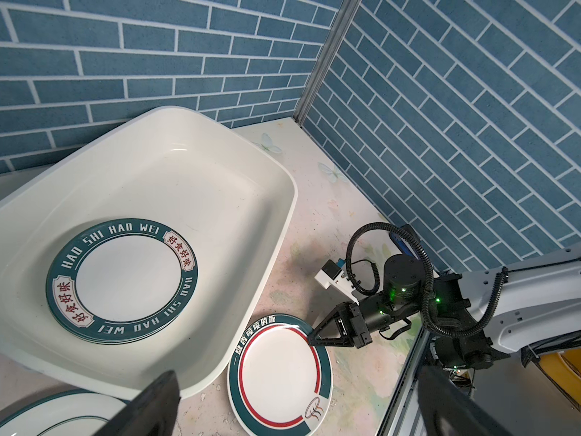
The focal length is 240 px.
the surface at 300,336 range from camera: 17.2 inches.
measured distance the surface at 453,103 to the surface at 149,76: 27.7 inches.
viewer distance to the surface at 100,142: 15.8 inches.
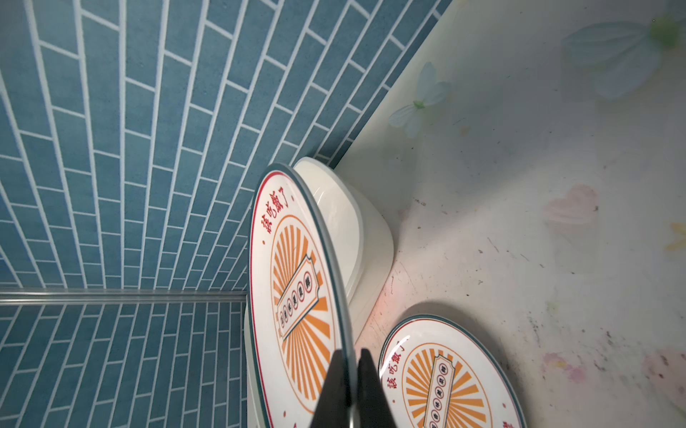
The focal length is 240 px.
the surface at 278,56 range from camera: 15.3 inches.
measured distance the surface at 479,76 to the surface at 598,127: 5.8 inches.
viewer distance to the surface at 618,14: 8.5 inches.
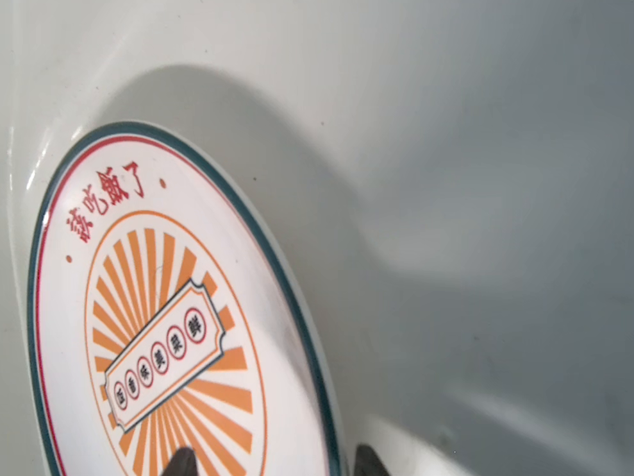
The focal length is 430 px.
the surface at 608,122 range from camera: 2.9 inches.
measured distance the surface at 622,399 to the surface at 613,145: 1.5 inches.
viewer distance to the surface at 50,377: 7.1 inches.
